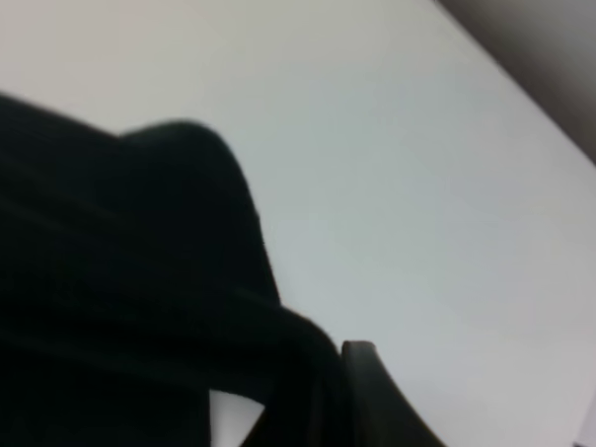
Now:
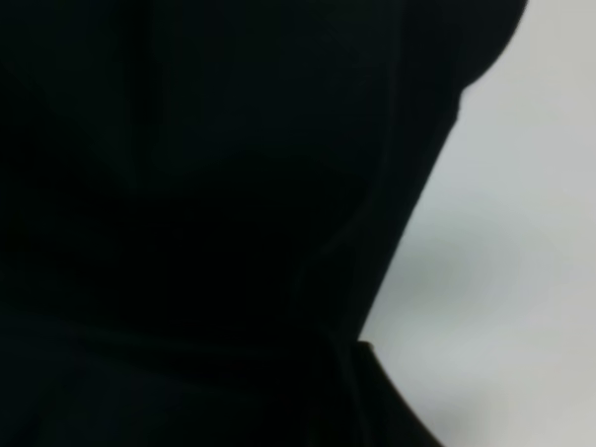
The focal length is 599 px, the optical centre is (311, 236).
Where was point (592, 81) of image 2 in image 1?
[324, 277]
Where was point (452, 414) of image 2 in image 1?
out of view
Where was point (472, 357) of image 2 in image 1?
out of view
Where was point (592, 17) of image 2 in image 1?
[304, 240]
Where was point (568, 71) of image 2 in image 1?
[302, 277]
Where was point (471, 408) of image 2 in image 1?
out of view
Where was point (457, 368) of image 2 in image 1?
out of view
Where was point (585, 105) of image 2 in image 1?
[326, 292]
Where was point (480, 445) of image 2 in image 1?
out of view
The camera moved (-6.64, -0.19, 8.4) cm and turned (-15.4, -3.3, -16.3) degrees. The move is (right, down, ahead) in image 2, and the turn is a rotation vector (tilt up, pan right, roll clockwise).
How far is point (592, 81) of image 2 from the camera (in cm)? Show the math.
Match in image 1: (324, 277)
Lens distortion: small
Without the rotation = (324, 277) rotated by (15.4, 3.3, 16.3) degrees = (370, 123)
Shift in x = 370 − 592 = -222 px
Pixels from centre = 370 − 311 = 59 px
Depth = (focal length × move right − pixels from centre × move ahead) ÷ shift = (599 × (-6.64) − 59 × 8.4) ÷ (-222) = (-3977.36 − 495.6) ÷ (-222) = -4472.96 ÷ (-222) = 20.1 cm
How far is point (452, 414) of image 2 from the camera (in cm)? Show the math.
Match in image 1: out of view, so can't triangulate
Estimated depth ≈ 24.3 cm
